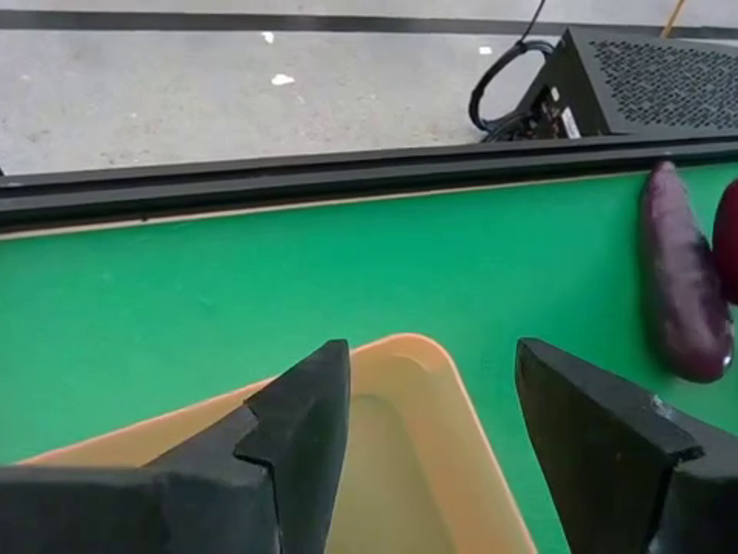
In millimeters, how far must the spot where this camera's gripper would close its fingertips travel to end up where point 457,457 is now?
117

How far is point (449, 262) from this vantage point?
296mm

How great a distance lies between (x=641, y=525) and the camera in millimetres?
61

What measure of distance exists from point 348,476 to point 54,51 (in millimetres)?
1532

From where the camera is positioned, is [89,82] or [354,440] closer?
[354,440]

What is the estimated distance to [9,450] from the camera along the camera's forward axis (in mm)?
212

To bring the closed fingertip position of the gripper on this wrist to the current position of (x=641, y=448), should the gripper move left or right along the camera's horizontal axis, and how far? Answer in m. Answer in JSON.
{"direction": "right", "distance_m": 0.020}

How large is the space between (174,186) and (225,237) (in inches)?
1.42

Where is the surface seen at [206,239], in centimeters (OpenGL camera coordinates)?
(-8.7, 2.0, -27.0)

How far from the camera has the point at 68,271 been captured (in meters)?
0.25

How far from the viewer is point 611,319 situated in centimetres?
30.4

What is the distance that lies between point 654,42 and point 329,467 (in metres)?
1.12

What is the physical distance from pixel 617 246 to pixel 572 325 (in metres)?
0.07

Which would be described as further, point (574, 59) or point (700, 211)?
point (574, 59)

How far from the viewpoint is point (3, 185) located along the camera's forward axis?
242 mm

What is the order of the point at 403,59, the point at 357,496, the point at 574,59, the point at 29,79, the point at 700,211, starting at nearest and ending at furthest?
the point at 357,496, the point at 700,211, the point at 574,59, the point at 29,79, the point at 403,59

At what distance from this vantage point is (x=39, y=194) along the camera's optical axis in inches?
9.70

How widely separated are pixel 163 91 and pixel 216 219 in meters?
1.26

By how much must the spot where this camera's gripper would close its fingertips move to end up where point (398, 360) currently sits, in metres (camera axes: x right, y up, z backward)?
(-0.001, -0.015, -0.103)

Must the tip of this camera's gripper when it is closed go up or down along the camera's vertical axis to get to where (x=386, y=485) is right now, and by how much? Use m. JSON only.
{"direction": "down", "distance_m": 0.079}

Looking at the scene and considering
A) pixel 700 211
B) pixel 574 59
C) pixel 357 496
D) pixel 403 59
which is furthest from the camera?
pixel 403 59

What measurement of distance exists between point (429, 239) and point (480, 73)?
5.027 ft

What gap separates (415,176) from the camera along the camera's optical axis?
11.82 inches

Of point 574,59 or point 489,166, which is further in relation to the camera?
point 574,59

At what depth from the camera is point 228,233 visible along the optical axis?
274mm

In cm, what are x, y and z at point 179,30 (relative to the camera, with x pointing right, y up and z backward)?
(-54.7, 71.3, -145.5)

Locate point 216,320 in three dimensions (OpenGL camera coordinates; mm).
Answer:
(-76, -22, -252)
